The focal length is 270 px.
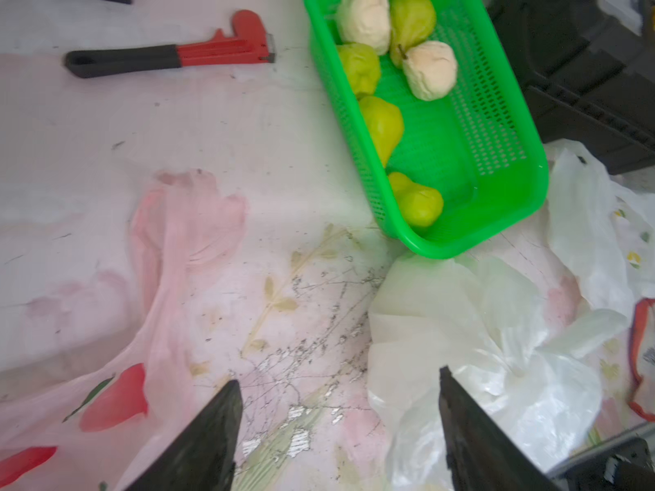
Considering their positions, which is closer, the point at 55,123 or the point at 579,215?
the point at 55,123

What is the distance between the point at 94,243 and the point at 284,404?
0.25 meters

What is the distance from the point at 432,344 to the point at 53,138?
413 millimetres

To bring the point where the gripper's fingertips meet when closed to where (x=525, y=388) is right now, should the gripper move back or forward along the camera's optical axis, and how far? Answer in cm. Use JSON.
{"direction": "forward", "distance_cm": 9.1}

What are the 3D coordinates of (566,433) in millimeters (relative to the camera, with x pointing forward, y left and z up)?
(186, -167, -122)

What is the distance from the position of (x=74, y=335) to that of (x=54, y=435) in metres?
0.08

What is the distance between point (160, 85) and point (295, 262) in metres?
0.25

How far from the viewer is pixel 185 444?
7.0cm

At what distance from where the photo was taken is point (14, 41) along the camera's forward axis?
0.29m

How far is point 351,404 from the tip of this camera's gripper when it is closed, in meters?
0.28

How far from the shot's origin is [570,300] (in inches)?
18.52

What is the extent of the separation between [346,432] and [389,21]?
494 mm

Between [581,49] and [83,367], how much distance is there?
2.127 ft

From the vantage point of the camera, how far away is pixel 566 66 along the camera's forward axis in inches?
13.60

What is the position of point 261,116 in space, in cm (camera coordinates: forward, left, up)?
(35.6, 8.4, 15.6)

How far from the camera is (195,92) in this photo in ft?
1.10

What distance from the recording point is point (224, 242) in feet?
1.06

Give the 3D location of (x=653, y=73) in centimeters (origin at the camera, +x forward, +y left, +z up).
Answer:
(34.1, -43.8, 21.5)

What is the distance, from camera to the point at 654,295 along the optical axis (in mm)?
414

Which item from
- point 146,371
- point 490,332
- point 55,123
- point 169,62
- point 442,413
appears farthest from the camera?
point 169,62

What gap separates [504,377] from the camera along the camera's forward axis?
7.53 inches

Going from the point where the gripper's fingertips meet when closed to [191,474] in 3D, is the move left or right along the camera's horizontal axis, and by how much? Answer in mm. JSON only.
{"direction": "left", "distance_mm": 37}

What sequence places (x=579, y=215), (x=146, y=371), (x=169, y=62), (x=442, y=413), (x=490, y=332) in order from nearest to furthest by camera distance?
1. (x=442, y=413)
2. (x=490, y=332)
3. (x=146, y=371)
4. (x=169, y=62)
5. (x=579, y=215)

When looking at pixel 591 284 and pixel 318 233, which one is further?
pixel 591 284

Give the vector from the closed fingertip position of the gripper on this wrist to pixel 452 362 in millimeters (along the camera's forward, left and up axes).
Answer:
(113, -92, -36)

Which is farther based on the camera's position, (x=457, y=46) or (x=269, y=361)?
(x=457, y=46)

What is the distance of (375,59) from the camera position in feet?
1.12
